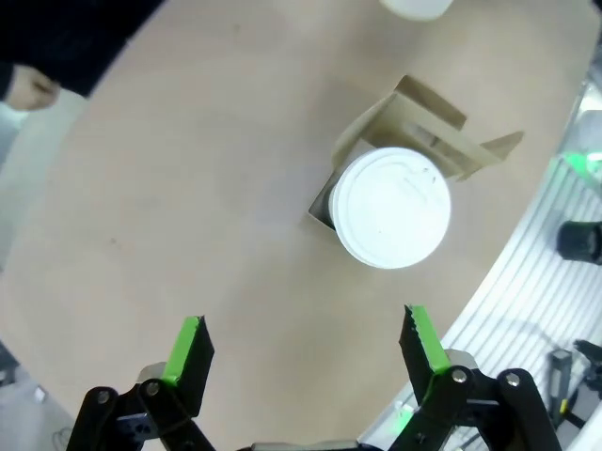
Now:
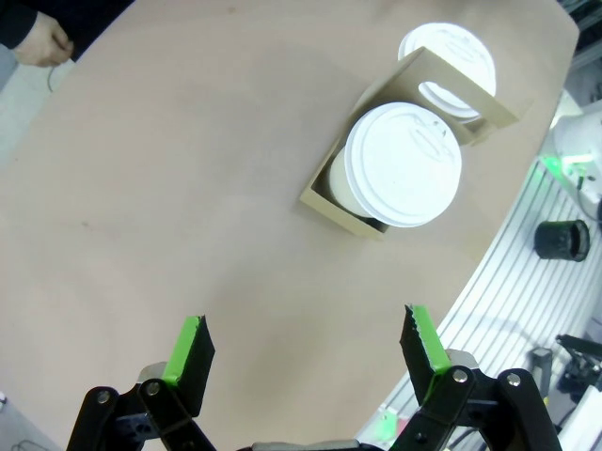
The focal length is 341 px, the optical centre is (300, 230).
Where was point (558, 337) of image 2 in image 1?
[575, 341]
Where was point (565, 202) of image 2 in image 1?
[590, 201]
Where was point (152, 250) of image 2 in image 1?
[174, 262]
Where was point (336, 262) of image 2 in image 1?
[344, 272]
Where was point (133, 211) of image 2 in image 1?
[154, 227]
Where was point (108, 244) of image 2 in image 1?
[134, 257]
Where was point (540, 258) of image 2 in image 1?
[562, 259]
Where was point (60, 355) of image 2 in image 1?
[94, 355]
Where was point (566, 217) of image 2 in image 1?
[591, 217]
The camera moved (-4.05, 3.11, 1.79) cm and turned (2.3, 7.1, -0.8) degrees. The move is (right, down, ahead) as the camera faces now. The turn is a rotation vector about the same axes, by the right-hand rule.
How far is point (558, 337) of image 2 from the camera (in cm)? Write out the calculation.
In image 1: (575, 341)
Lens distortion: too large to triangulate
Estimated depth ≈ 48.7 cm
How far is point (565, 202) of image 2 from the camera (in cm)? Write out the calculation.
In image 1: (590, 201)
Lens distortion: too large to triangulate
Estimated depth ≈ 61.1 cm
